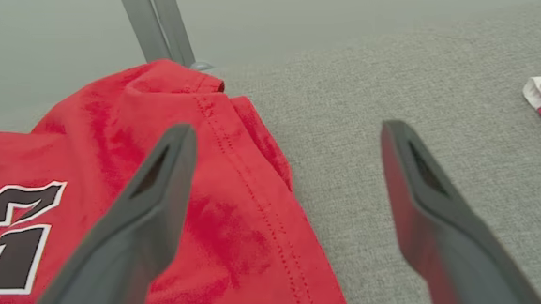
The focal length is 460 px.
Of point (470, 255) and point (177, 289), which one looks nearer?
point (470, 255)

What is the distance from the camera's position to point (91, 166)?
27.2cm

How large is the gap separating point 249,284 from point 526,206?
134 mm

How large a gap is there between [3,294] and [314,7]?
0.554m

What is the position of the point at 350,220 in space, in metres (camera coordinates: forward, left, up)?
(0.233, -0.039, -0.033)

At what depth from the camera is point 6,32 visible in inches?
26.15

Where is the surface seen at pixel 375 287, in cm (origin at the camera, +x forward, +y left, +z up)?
(20.5, -4.5, -5.7)

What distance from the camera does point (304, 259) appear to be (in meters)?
0.196

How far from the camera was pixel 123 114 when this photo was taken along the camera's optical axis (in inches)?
11.33

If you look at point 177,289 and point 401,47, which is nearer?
point 177,289

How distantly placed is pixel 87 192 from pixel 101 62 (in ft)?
1.622

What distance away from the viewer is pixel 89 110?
30.5 centimetres

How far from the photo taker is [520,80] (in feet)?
0.980

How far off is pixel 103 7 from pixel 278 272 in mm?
574

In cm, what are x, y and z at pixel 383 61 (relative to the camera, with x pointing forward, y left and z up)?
(35.3, -8.7, 7.0)

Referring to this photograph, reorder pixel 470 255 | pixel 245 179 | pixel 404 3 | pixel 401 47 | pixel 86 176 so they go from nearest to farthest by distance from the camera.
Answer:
pixel 470 255, pixel 245 179, pixel 86 176, pixel 401 47, pixel 404 3

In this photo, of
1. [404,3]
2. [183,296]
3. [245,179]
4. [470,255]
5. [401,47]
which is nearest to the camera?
[470,255]

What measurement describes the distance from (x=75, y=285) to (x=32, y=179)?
0.800 ft

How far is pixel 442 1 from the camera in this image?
2.168 ft

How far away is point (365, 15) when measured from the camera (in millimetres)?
670

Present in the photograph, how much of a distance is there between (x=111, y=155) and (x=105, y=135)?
20 millimetres

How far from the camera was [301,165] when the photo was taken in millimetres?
270

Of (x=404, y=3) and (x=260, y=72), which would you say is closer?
(x=260, y=72)
